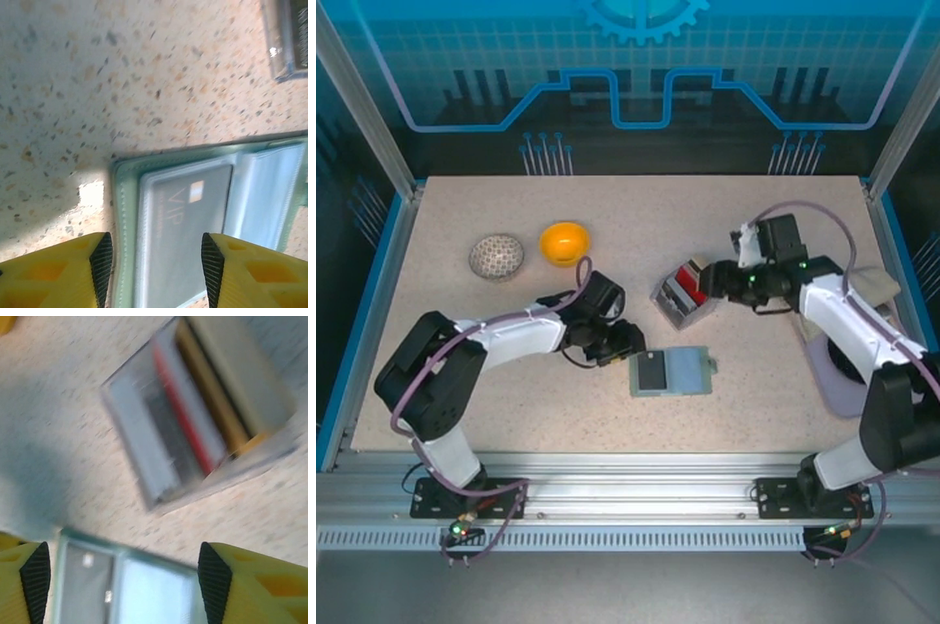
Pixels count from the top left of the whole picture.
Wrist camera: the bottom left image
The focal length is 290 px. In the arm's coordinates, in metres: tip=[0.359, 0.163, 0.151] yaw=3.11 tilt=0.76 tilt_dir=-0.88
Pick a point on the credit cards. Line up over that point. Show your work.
Credit cards: at (193, 408)
Where the gripper would land: (227, 508)
Offset right in the picture ≈ -0.001 m
Offset up in the picture ≈ 0.062 m
Picture right, in the arm's axes = (cos(yaw), sin(yaw)) = (cos(3.11), sin(3.11)) = (-1.000, 0.032)
Picture up, in the arm's axes = (-sin(yaw), cos(yaw)) = (-0.032, -1.000)
Move = offset right × picture right + offset up × picture up = -0.001 × (-1.000, 0.032) + 0.062 × (-0.032, -1.000) = (-0.001, -0.062) m
Target = tip + move = (0.359, 0.163) + (-0.001, -0.062) = (0.358, 0.101) m
Distance to move = √((-0.001)² + (-0.062)²) = 0.062 m
Lined up before the move (within 0.02 m)? 0.062 ≥ 0.02, so no
